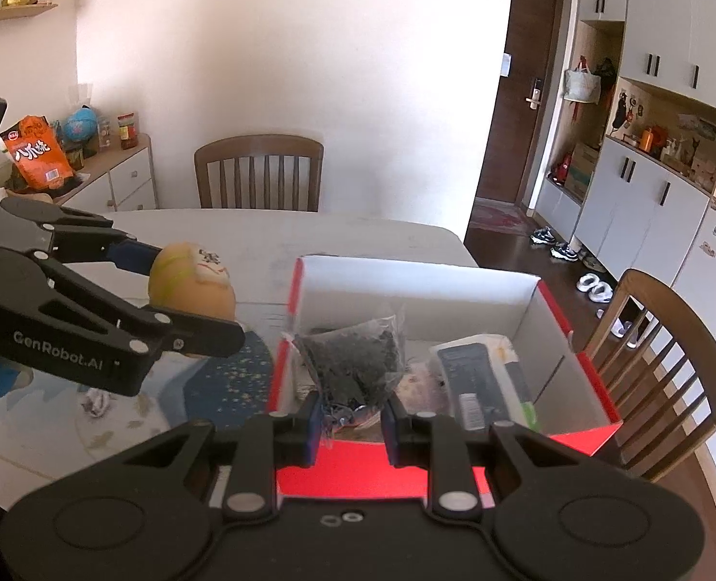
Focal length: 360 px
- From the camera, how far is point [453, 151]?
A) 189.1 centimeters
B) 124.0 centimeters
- B)
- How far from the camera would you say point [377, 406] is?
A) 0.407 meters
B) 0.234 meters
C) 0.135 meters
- C)
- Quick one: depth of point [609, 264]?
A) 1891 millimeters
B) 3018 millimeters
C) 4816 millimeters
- A)
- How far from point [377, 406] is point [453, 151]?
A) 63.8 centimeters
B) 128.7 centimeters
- B)
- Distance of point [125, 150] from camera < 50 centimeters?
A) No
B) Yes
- A)
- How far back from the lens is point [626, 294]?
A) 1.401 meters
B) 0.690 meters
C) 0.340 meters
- B)
